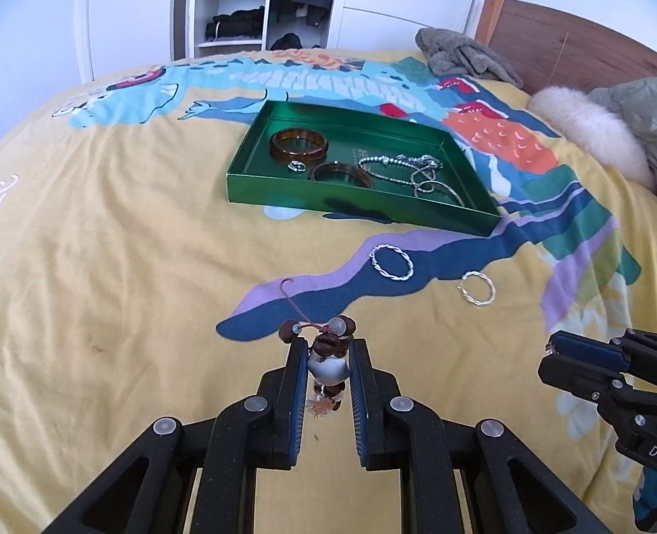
Is it the case that the spot at pixel (242,28) lies farther from the camera than the spot at pixel (303,501)? True or false?
Answer:
true
Depth estimate for the spot at pixel (98,382), please.
Answer:
around 15.4 cm
depth of the spot at pixel (289,158)
Answer:
around 34.1 cm
